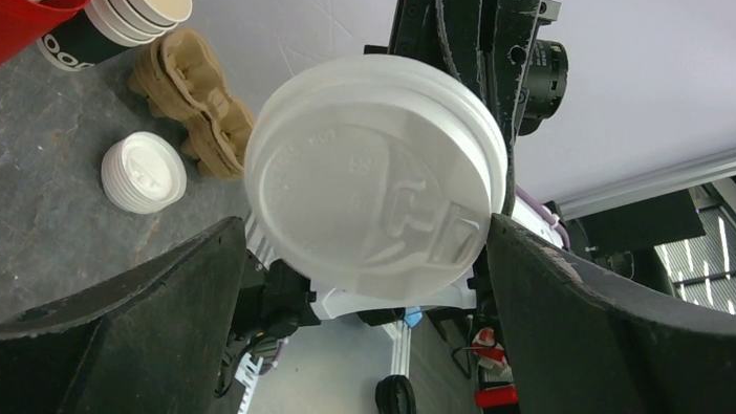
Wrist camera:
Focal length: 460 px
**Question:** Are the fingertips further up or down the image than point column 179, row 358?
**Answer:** In the image, the fingertips appear further up.

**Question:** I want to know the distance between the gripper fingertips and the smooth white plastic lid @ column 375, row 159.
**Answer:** The gap is 2.9 centimeters.

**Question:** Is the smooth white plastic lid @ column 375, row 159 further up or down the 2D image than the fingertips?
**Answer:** In the 2D image, the smooth white plastic lid @ column 375, row 159 appears further up.

